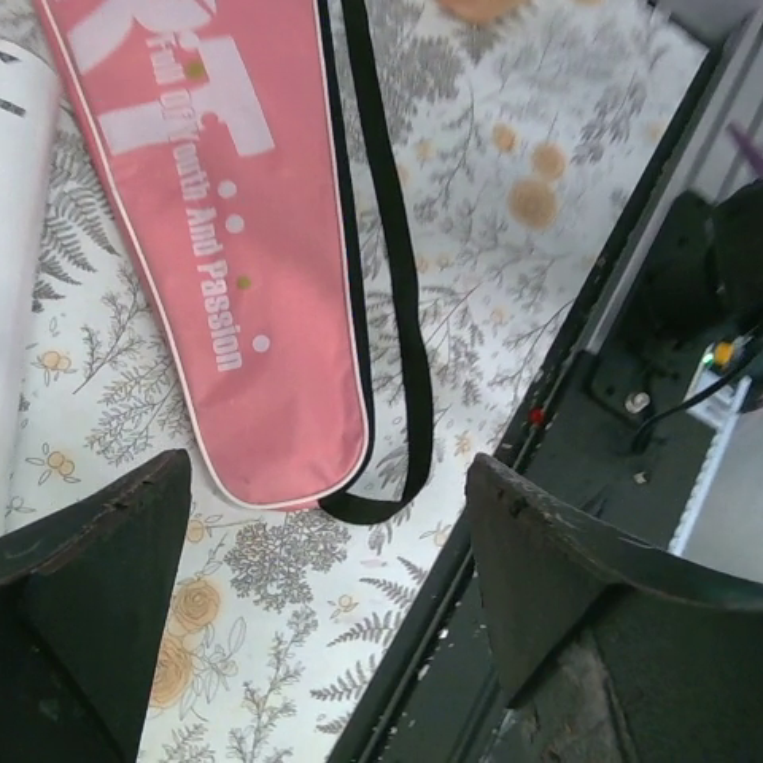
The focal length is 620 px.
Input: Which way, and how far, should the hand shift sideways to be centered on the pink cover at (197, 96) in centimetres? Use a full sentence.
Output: To be in line with the pink cover, the fingertips should slide 8.8 centimetres left.
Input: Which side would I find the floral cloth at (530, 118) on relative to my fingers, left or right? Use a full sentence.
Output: Horizontally, the floral cloth is offset from the gripper to the right.
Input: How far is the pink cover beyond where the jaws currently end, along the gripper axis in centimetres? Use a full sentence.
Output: The forward distance from the fingertips along the gripper's pointing direction to the pink cover is 31.9 centimetres.
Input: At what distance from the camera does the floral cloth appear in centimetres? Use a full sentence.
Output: Relative to the camera, the floral cloth sits at a depth of 47.8 centimetres.
